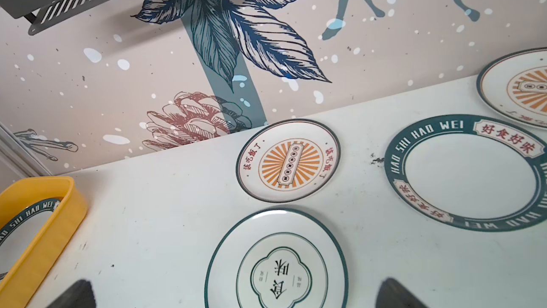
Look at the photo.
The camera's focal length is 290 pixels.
Relative to my fingertips, how far to the side is the emblem plate @ 275,289?
5.2 centimetres right or so.
find the forward offset of the emblem plate @ 275,289 from the fingertips along the approach axis
17.3 centimetres ahead.
